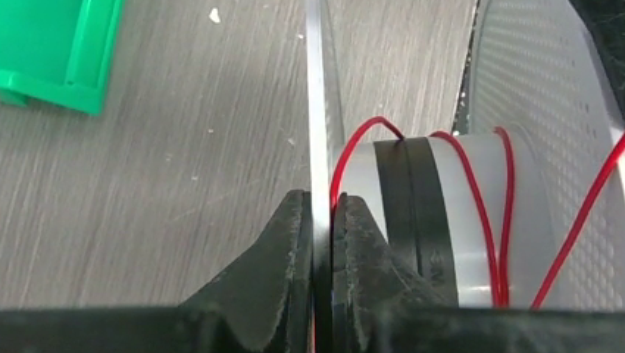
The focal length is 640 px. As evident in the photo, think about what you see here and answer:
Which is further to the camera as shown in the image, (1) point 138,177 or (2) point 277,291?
(1) point 138,177

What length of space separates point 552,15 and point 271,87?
0.311 m

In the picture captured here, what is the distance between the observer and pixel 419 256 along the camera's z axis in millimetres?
171

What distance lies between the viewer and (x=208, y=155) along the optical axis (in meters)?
0.443

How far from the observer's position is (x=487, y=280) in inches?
6.74

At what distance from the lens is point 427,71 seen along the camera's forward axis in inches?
18.73

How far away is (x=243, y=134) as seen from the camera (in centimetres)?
44.8

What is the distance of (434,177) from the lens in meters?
0.181

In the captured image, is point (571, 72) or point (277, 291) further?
point (571, 72)

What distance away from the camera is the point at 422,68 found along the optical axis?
0.475 metres

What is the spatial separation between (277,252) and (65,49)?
37.5cm

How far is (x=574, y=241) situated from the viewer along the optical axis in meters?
0.143

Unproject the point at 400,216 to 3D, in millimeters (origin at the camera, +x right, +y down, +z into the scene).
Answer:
(24, 11, 175)

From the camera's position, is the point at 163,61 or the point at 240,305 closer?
the point at 240,305

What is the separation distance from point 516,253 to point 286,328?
113 millimetres

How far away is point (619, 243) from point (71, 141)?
37.6cm

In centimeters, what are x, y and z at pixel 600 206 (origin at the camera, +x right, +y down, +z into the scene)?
(6.1, 0.6, 13.3)

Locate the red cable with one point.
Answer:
(581, 216)
